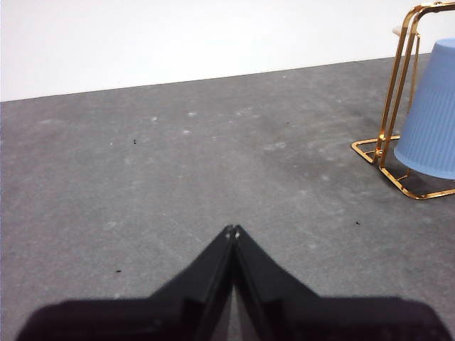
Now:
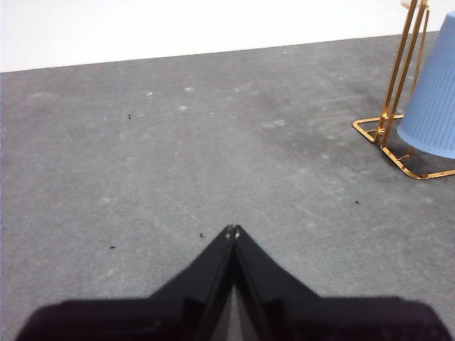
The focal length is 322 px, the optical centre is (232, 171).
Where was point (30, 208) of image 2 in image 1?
[38, 233]
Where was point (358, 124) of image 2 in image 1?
[357, 146]
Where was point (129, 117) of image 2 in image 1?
[134, 142]
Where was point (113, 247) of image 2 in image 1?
[119, 271]
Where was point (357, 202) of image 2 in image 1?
[357, 222]
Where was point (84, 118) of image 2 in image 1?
[90, 144]
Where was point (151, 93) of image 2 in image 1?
[155, 118]
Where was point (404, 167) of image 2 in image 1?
[403, 187]
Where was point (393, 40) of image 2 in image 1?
[388, 62]
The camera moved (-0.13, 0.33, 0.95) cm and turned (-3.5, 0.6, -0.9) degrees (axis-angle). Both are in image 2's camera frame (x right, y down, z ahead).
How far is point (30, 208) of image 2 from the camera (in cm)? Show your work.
Same point in image 1: (38, 233)
Lens distortion: small
Corrected for the turn = (38, 233) rotated by (3.5, -0.6, 0.9) degrees = (34, 210)
Disparity in x = 34 - 30 = 4 px, too small to triangulate
Depth by eye: about 30.5 cm
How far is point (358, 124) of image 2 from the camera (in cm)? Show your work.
Same point in image 1: (357, 146)
Lens distortion: small
Corrected for the turn = (357, 146) rotated by (3.5, -0.6, 0.9) degrees = (354, 128)
Disparity in x = 354 - 358 = -4 px, too small to triangulate
Depth by eye: about 42.0 cm
